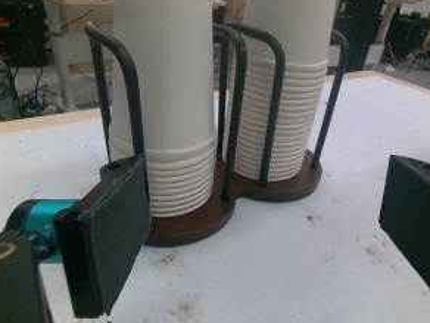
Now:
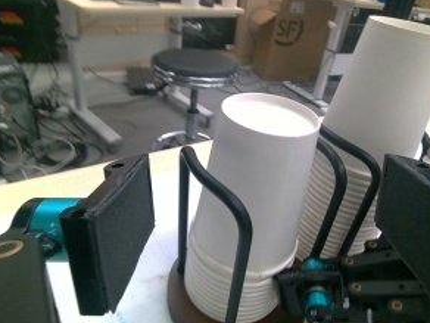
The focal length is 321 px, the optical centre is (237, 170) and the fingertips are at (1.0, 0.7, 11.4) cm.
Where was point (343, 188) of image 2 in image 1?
[244, 67]
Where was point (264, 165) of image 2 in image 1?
[150, 24]
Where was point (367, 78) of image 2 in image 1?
out of view
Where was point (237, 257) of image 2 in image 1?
[130, 121]
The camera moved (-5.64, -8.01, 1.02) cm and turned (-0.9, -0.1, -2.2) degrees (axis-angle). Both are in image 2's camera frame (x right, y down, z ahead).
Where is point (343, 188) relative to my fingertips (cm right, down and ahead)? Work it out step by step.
Match in image 1: (244, 67)
Lens distortion: small
Without the rotation = (244, 67) rotated by (0.9, 0.1, 2.2) degrees = (249, 62)
Parallax in y = 62 - 188 = -126 px
Pixels from centre = 62 - 170 = -108 px
Depth = (focal length × move down - pixels from centre × move ahead) / parallax = (321 × (-8.01) - (-108) × 1.02) / (-126) = (-2571.21 - (-110.16)) / (-126) = -2461.05 / (-126) = 19.5 cm
Right of the camera = (x - centre x) × depth / focal length = (343 - 237) × 19.5 / 321 = 6.4 cm
Down from the camera = (y - centre y) × depth / focal length = (188 - 170) × 19.5 / 321 = 1.1 cm
From the fingertips = (right, down, depth) - fingertips = (6.4, 1.1, 19.5) - (1.0, 0.7, 11.4) = (5.4, 0.4, 8.1) cm
Between the fingers? no
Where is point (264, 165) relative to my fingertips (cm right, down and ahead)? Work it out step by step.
Match in image 1: (150, 24)
Lens distortion: small
Without the rotation = (150, 24) rotated by (0.9, 0.1, 2.2) degrees = (156, 15)
Parallax in y = 15 - 165 = -150 px
Pixels from centre = 15 - 170 = -155 px
Depth = (focal length × move down - pixels from centre × move ahead) / parallax = (321 × (-8.01) - (-155) × 1.02) / (-150) = (-2571.21 - (-158.1)) / (-150) = -2413.11 / (-150) = 16.1 cm
Right of the camera = (x - centre x) × depth / focal length = (264 - 237) × 16.1 / 321 = 1.4 cm
Down from the camera = (y - centre y) × depth / focal length = (165 - 170) × 16.1 / 321 = -0.3 cm
From the fingertips = (right, down, depth) - fingertips = (1.4, -0.3, 16.1) - (1.0, 0.7, 11.4) = (0.4, -1.0, 4.7) cm
Between the fingers? no
